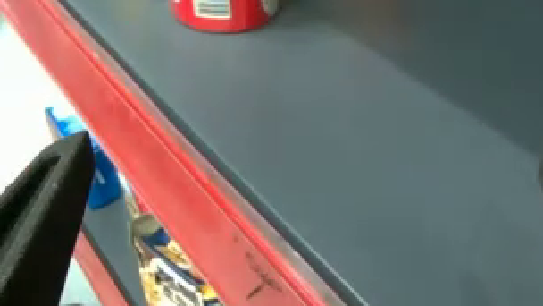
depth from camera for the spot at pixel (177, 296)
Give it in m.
0.53 meters.
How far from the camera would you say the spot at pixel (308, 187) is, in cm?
28 centimeters.
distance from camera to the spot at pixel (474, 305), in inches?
9 inches.
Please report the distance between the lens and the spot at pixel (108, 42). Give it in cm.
37 centimeters.
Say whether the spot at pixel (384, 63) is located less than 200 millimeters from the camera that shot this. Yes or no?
No.
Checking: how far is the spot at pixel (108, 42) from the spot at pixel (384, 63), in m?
0.17 meters.
